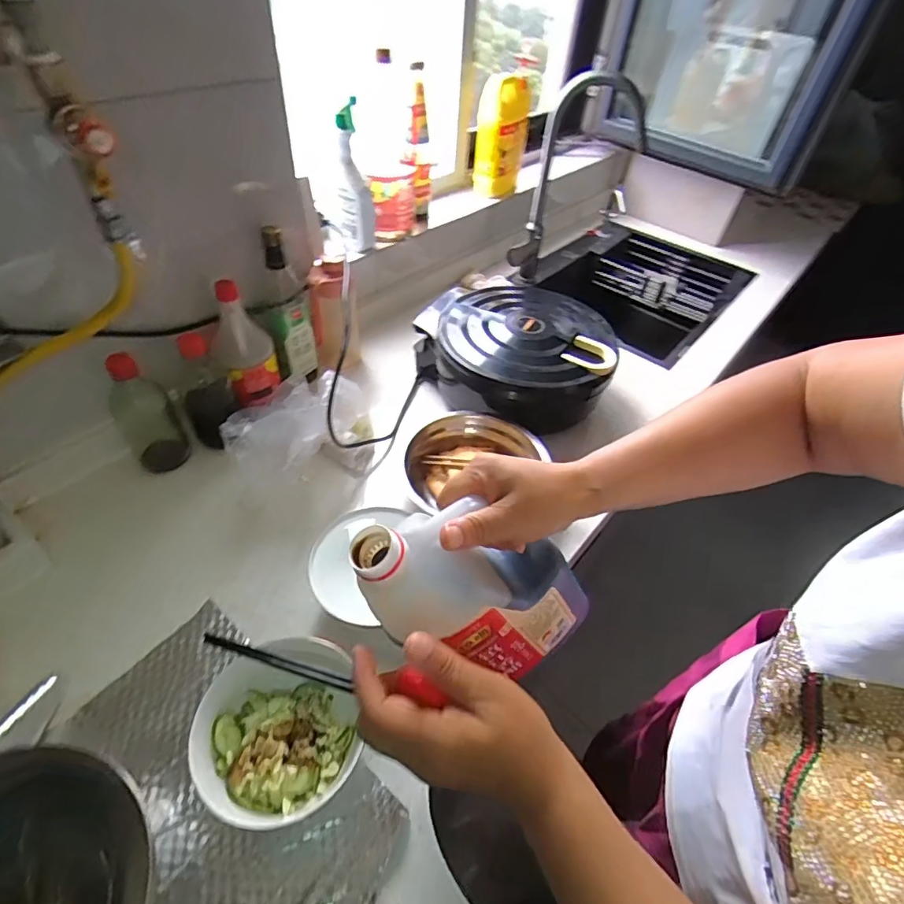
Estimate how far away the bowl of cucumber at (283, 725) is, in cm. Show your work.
Edge pixels: (275, 639), (275, 830)
Real size ≈ 18.0 cm
Size in pixels = 830 - 639 = 191 px
Focal length ≈ 500 px
Distance = focal length × real size / size in pixels = 500 × 18.0 / 191 = 47.1 cm
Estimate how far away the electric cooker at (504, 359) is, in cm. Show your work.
Edge pixels: (417, 356), (619, 356)
Real size ≈ 34.8 cm
Size in pixels = 619 - 417 = 202 px
Distance = focal length × real size / size in pixels = 500 × 34.8 / 202 = 86.1 cm
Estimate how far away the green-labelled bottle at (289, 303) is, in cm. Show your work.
Edge pixels: (266, 225), (305, 379)
Real size ≈ 25.4 cm
Size in pixels = √((305 - 266)² + (379 - 225)²) = 159 px
Distance = focal length × real size / size in pixels = 500 × 25.4 / 159 = 79.9 cm
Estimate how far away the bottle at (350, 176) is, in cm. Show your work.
Edge pixels: (352, 95), (357, 253)
Real size ≈ 27.6 cm
Size in pixels = √((357 - 352)² + (253 - 95)²) = 158 px
Distance = focal length × real size / size in pixels = 500 × 27.6 / 158 = 87.3 cm
